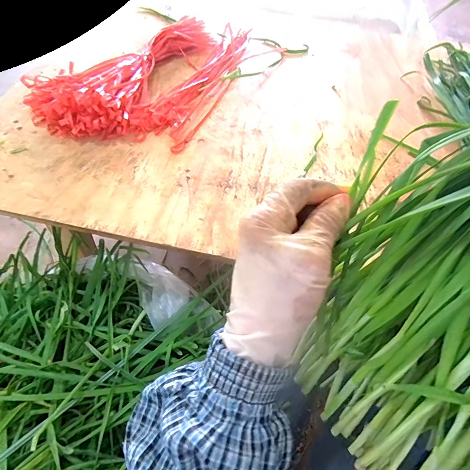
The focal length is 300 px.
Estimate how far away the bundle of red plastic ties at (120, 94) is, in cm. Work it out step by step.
Endpoints: (31, 118), (247, 39)
Physical size ≈ 36.8 cm
Size in pixels = √((247 − 31)² + (118 − 39)²) = 230 px
Distance = focal length × physical size / size in pixels = 300 × 36.8 / 230 = 48.0 cm
